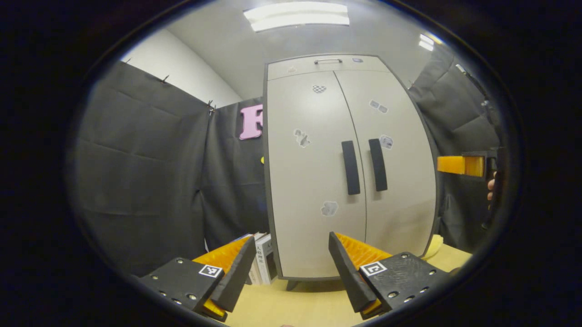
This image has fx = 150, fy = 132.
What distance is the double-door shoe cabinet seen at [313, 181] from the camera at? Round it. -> Around 39 cm.
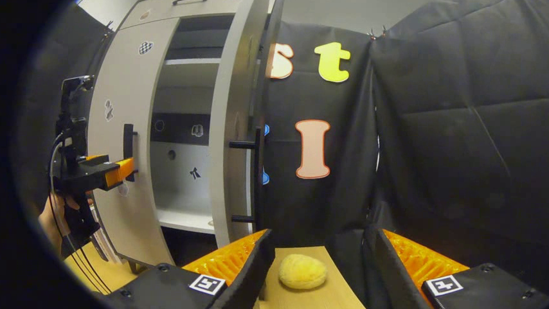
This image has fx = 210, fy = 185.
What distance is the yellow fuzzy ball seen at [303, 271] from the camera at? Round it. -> Around 58 cm.
